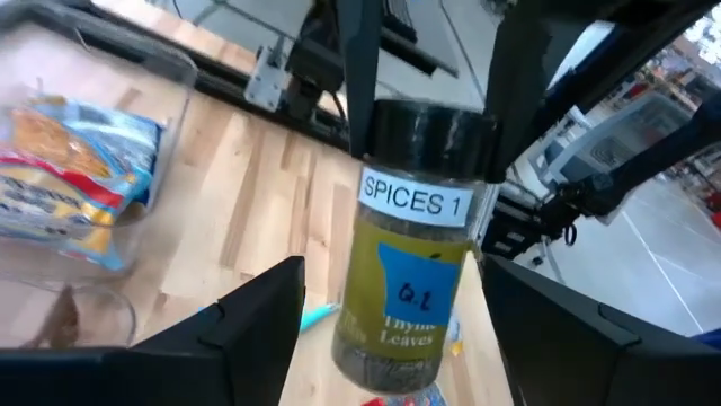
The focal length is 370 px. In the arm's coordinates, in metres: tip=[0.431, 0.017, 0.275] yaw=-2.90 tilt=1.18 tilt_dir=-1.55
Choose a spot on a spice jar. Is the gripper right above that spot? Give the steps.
Spice jar: pixel (411, 287)
Where the gripper would land: (368, 298)
Gap right in the image ≈ 0.010 m
Gap up in the image ≈ 0.002 m
Image right, in the arm's axes = (cos(yaw), sin(yaw)) = (cos(-2.90), sin(-2.90)) = (-0.971, -0.239)
Image up, in the arm's axes = (-sin(yaw), cos(yaw)) = (0.239, -0.971)
Move = gap right × image right + gap up × image up = 0.010 × (-0.971, -0.239) + 0.002 × (0.239, -0.971) = (-0.009, -0.004) m
Goal = tip + move = (0.431, 0.017) + (-0.009, -0.004) = (0.422, 0.013) m
Length of the move = √((-0.009)² + (-0.004)²) = 0.010 m
Lined up (within 0.02 m)? 0.010 < 0.02, so yes
